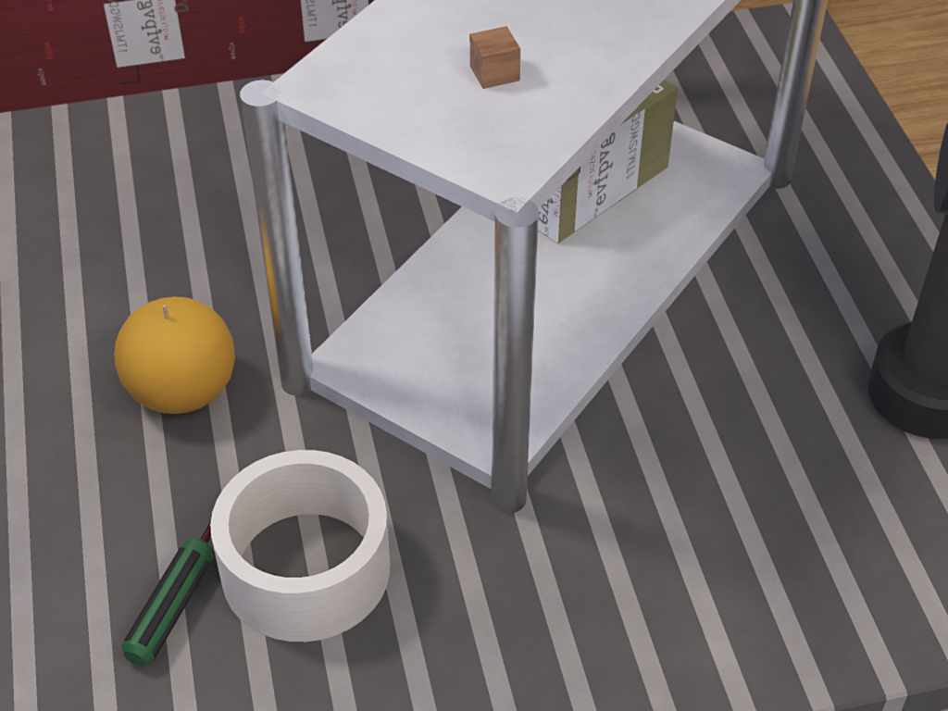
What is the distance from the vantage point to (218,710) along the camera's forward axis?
81.1 cm

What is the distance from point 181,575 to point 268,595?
0.209 ft

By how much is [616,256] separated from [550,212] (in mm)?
53

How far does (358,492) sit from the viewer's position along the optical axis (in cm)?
85.4

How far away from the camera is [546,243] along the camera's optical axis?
102.8cm

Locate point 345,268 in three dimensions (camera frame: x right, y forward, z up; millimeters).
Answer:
(-85, 1030, 58)

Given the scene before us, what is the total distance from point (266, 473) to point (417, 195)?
0.293 metres

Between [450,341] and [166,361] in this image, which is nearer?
[166,361]

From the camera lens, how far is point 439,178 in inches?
29.58

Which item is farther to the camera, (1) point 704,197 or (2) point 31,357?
(1) point 704,197

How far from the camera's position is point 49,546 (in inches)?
34.67

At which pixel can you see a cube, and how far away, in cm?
(494, 57), 78.3 cm

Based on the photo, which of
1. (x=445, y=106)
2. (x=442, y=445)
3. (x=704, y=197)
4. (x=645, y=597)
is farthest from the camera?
(x=704, y=197)

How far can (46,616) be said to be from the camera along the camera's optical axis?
0.850m

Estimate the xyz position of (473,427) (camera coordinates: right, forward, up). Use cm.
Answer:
(0.0, 92.3, -4.3)

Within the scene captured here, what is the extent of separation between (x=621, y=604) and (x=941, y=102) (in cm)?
177.0

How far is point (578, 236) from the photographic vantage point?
1.032 m

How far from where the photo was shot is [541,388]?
37.12 inches
